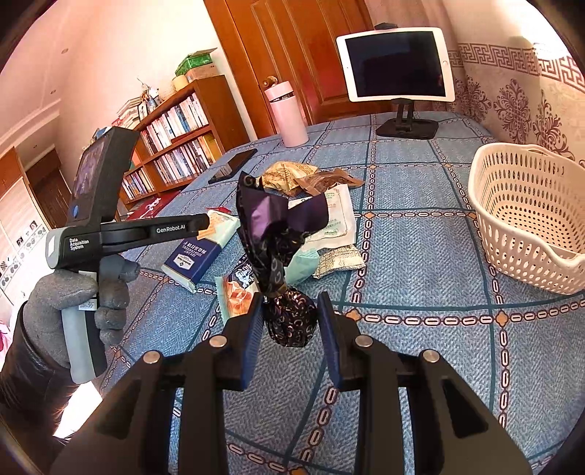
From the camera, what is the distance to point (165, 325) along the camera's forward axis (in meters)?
0.213

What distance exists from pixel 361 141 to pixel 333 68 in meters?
0.701

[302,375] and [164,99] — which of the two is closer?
[302,375]

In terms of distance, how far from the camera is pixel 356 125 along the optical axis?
521mm

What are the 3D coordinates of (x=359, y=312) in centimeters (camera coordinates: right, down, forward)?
(5.3, 5.6, 16.4)

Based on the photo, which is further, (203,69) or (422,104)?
(203,69)

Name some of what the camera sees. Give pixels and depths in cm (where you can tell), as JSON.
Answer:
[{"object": "white basket", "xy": [529, 216]}, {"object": "dark purple wrapped candy", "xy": [288, 318], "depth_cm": 11.2}]

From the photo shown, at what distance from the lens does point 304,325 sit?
113mm

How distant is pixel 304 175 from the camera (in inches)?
12.91

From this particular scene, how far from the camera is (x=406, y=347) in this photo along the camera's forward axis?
128 millimetres

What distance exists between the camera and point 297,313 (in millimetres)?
112

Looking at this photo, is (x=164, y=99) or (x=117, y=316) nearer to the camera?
(x=117, y=316)

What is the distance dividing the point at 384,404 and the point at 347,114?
1.136 metres

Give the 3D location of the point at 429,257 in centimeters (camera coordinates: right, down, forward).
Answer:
(12.4, 1.4, 17.5)

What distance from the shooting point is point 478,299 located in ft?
0.412

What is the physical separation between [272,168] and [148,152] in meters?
1.512

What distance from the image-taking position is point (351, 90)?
402 millimetres

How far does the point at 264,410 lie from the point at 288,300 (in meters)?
0.090
